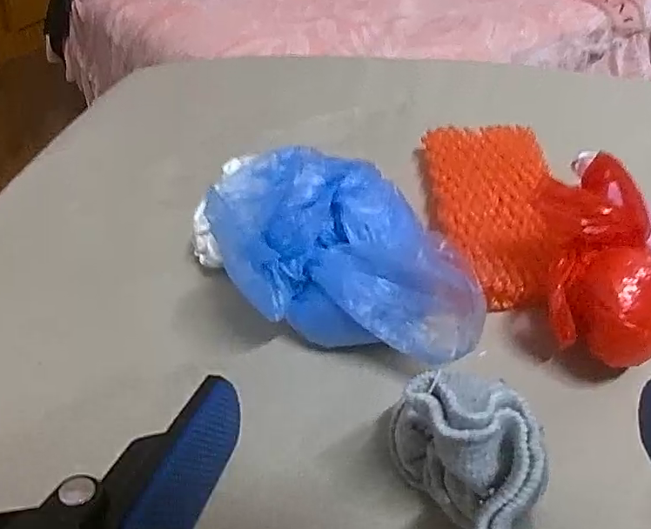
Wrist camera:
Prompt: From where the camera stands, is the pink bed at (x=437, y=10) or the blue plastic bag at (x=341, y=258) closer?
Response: blue plastic bag

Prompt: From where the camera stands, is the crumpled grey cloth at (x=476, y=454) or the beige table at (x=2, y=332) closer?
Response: crumpled grey cloth

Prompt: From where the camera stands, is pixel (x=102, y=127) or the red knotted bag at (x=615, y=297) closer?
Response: red knotted bag at (x=615, y=297)

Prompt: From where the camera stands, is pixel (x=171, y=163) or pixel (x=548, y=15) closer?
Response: pixel (x=171, y=163)

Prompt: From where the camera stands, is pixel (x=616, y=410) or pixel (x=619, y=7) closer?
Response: pixel (x=616, y=410)

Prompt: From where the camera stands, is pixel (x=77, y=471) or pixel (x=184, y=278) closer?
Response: pixel (x=77, y=471)

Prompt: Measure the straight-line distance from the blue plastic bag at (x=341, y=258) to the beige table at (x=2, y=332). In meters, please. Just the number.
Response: 0.196

